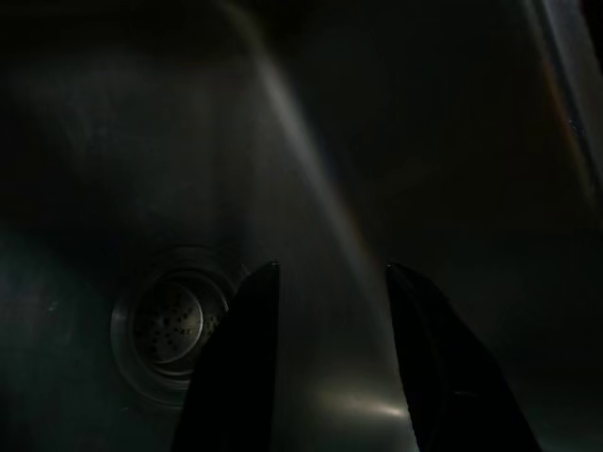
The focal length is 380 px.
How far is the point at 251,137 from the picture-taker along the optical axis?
0.31m

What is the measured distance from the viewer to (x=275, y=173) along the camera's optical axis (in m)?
0.32

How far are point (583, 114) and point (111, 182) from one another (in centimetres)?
28.7

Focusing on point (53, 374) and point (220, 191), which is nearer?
point (53, 374)

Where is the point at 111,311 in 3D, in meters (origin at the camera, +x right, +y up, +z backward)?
(-0.120, -0.059, -0.244)

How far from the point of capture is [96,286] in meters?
0.24

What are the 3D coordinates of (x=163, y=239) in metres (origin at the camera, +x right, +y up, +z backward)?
(-0.098, -0.015, -0.273)

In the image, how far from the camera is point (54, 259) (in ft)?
0.73

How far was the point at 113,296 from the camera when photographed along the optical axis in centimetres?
24.6

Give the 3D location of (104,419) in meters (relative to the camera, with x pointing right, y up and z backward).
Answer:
(-0.116, -0.118, -0.225)

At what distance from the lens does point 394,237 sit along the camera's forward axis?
329 millimetres

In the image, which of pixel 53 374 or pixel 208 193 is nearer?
pixel 53 374

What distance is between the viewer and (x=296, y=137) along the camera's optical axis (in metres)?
0.33

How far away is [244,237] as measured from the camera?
0.31 m

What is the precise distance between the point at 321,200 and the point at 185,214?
0.12m

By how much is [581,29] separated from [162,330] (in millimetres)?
309

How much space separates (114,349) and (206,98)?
0.19 m

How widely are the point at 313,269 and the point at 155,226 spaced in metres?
0.13

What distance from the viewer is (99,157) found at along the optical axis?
0.25 meters

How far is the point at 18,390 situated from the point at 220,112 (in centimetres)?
21.7
